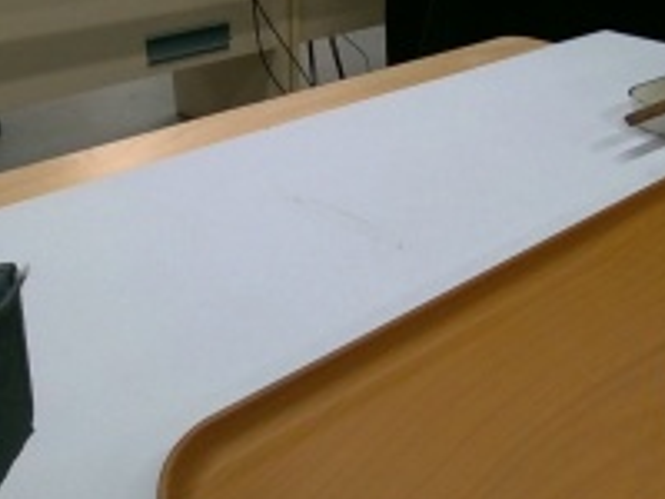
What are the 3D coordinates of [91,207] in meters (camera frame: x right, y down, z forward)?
(-0.131, -0.023, 0.383)

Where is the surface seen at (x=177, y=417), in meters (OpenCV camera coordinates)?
(-0.054, 0.058, 0.247)

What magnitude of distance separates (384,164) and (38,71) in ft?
3.76

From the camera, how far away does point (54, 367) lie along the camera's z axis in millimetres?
269

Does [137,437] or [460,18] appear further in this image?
[460,18]

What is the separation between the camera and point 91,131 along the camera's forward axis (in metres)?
2.05

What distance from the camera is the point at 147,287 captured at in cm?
31.8

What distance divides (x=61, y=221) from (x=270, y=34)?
1374mm

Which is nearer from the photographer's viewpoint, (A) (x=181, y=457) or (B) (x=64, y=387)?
(A) (x=181, y=457)

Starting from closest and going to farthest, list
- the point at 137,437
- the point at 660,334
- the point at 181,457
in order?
the point at 181,457 < the point at 137,437 < the point at 660,334

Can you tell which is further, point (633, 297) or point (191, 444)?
point (633, 297)

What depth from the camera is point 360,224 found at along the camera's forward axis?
0.37 m

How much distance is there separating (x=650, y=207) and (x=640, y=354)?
0.13 meters

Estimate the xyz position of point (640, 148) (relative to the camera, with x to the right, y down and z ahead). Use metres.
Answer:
(0.188, -0.062, 0.457)

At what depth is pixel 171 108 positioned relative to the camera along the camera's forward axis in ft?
7.27

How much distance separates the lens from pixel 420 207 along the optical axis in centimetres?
38.6

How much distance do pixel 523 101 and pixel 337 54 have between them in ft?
4.51

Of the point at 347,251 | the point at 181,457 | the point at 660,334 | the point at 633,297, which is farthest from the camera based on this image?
the point at 347,251

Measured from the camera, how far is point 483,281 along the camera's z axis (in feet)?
1.00

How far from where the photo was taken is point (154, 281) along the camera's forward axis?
32.1 centimetres

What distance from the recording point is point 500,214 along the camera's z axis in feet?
1.24

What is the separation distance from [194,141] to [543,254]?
279mm

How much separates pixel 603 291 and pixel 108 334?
0.680 ft
